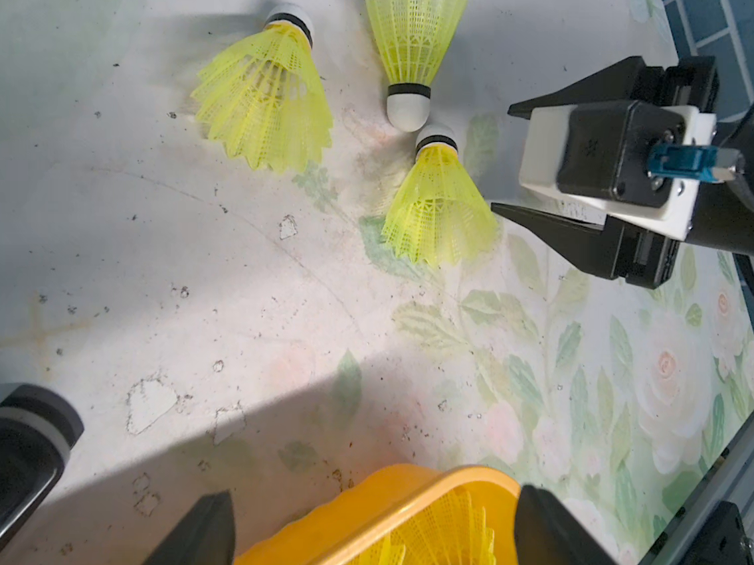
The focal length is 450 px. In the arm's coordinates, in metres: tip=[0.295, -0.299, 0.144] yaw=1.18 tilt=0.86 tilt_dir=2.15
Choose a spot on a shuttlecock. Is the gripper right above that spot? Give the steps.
Shuttlecock: at (266, 113)
Spot straight below the gripper: (216, 415)
Gap right in the image ≈ 0.012 m
Gap up in the image ≈ 0.136 m
Image right, in the arm's axes = (cos(yaw), sin(yaw)) = (cos(1.18), sin(1.18)) = (0.381, 0.925)
Image up, in the arm's axes = (-sin(yaw), cos(yaw)) = (-0.925, 0.381)
Move = gap right × image right + gap up × image up = 0.012 × (0.381, 0.925) + 0.136 × (-0.925, 0.381) = (-0.121, 0.063) m
New position = tip + move = (0.295, -0.299) + (-0.121, 0.063) = (0.174, -0.236) m
Length of the move = √((-0.121)² + 0.063²) = 0.136 m
Lined up (within 0.02 m)? 0.136 ≥ 0.02, so no
